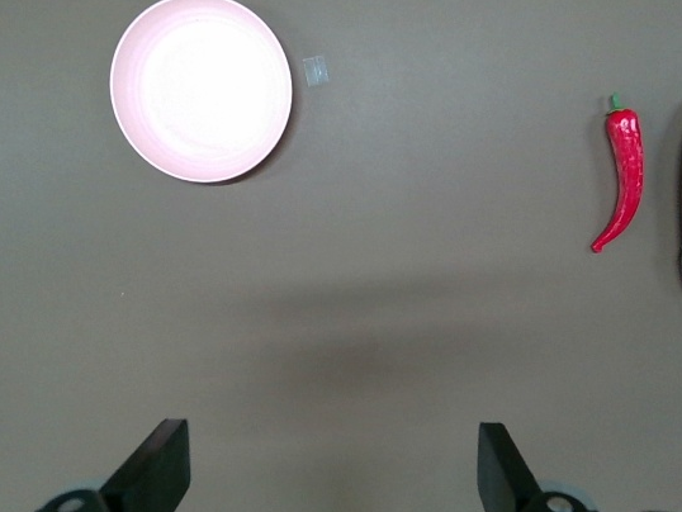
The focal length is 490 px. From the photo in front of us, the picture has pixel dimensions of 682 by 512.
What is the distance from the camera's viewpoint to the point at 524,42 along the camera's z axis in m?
0.520

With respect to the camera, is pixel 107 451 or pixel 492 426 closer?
pixel 492 426

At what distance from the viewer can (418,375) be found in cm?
59.1

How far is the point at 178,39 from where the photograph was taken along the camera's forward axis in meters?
0.539

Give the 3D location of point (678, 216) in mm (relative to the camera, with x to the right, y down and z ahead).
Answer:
(389, -46, 541)

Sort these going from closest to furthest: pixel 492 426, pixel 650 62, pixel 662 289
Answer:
pixel 492 426 → pixel 650 62 → pixel 662 289

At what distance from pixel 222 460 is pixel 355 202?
1.199 ft

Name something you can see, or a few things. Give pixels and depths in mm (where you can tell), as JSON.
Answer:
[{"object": "red chili pepper", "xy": [624, 171], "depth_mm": 523}, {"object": "pale pink plate", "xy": [199, 85], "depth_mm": 546}, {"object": "small clear scrap", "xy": [317, 67]}]

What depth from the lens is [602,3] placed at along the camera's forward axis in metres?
0.507

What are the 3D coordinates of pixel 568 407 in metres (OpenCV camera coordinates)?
(0.277, 0.184, 0.585)

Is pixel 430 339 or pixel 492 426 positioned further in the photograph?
pixel 430 339

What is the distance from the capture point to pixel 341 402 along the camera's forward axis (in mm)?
604

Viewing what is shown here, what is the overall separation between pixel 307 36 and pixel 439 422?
477 mm

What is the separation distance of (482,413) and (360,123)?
37.6cm

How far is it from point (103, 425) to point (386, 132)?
0.501 m

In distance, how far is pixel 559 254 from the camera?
55.6cm

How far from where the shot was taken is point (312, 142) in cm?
55.4

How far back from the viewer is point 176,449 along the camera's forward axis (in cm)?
14.5
